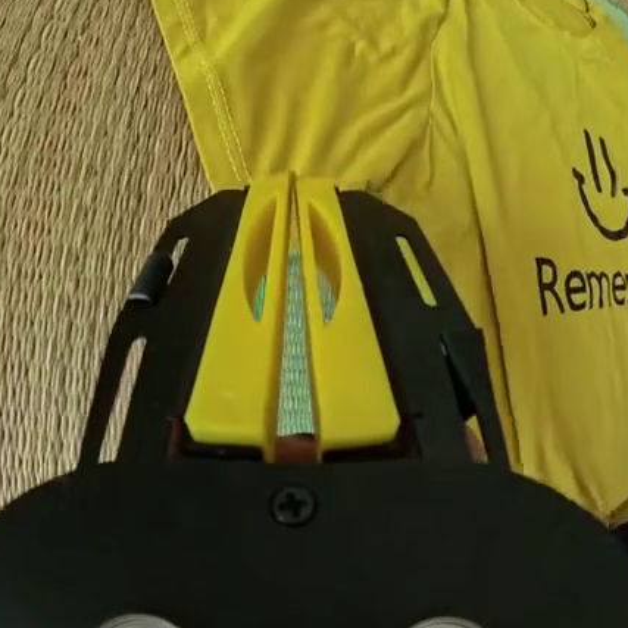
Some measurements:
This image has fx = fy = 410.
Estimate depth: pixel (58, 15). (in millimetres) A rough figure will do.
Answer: 209
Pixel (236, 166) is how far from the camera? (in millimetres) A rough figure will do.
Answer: 260
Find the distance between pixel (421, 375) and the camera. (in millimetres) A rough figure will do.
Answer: 76
